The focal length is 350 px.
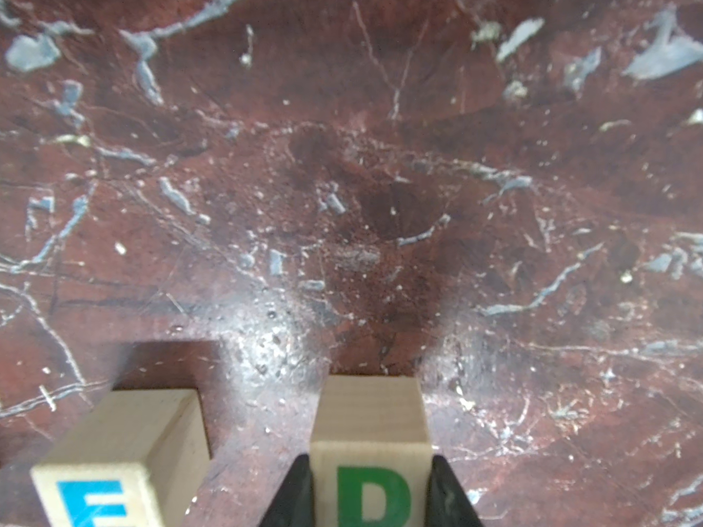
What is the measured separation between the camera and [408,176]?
0.313ft

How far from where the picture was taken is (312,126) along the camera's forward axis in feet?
0.306

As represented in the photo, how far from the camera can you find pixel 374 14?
85 mm

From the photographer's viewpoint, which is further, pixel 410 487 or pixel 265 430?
pixel 265 430

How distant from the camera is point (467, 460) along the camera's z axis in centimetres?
12.2

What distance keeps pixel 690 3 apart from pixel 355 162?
8.7 centimetres

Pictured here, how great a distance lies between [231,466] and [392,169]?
109 mm

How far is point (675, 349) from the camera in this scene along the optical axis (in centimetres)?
10.6

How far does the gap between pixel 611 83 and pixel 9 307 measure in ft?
0.587

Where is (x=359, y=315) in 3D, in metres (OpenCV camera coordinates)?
(0.003, 0.015, 0.108)

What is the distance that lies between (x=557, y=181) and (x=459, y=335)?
4.9 cm

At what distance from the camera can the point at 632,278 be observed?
10.0cm

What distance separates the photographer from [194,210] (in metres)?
0.101

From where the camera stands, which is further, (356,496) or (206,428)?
(206,428)

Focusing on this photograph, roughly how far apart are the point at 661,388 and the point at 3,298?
20.7 cm

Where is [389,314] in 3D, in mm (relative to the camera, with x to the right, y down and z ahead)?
(12, 14, 107)

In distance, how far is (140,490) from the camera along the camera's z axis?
0.092 metres

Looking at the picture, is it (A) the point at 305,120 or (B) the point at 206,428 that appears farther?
(B) the point at 206,428

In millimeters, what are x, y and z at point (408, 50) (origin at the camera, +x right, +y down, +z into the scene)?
(14, -48, 87)

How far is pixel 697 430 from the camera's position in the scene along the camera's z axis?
114mm

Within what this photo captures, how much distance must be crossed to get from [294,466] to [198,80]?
9.3 centimetres
